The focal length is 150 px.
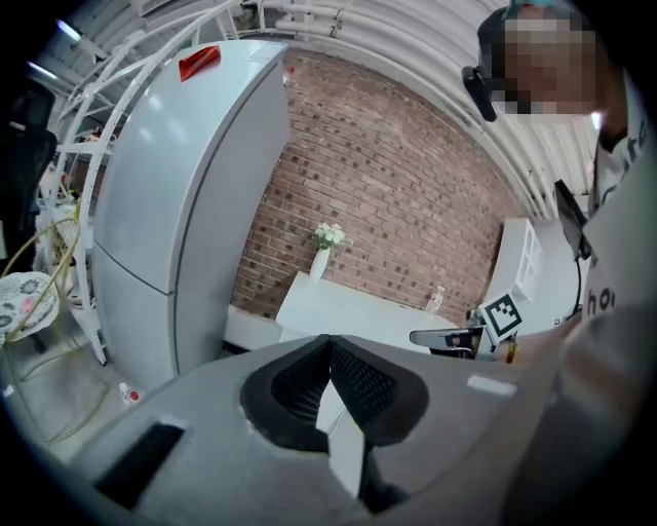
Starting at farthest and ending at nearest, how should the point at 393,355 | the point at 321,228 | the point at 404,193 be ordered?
the point at 404,193 > the point at 321,228 > the point at 393,355

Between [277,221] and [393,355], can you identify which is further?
[277,221]

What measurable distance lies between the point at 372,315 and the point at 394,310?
11.15 inches

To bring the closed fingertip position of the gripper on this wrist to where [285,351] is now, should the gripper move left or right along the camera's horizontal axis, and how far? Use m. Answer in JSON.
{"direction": "left", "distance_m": 0.029}

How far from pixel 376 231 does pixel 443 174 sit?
80.0cm

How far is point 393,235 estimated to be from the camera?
0.993 metres

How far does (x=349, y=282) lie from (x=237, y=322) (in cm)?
80.4

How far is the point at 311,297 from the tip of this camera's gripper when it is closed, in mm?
500

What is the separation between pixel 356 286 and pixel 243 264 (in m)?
0.741

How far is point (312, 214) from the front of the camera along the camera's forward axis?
35.94 inches

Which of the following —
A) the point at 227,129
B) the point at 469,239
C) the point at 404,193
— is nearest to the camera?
the point at 227,129

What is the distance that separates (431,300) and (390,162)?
1059 mm

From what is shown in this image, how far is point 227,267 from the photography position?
0.687 m

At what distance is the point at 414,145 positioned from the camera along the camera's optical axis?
3.028 feet

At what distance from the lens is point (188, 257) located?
14.58 inches

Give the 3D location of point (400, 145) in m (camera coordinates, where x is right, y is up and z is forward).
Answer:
(0.530, 0.827, 0.912)

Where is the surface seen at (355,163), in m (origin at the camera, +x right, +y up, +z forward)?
(0.181, 0.616, 0.898)

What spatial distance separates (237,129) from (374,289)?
1.080 m

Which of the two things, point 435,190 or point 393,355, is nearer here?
point 393,355

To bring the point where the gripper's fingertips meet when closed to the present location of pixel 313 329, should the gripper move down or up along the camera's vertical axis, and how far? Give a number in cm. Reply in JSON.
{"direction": "down", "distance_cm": 12.8}

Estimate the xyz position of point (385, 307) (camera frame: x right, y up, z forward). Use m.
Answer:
(0.329, -0.276, 0.829)

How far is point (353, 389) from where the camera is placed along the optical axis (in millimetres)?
69

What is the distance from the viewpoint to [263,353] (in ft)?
0.222

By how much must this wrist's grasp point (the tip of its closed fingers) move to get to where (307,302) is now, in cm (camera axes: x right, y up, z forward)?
(-7.9, -10.0, 42.2)

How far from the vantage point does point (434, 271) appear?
1.075 meters

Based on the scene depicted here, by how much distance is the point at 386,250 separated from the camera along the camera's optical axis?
1.000 meters
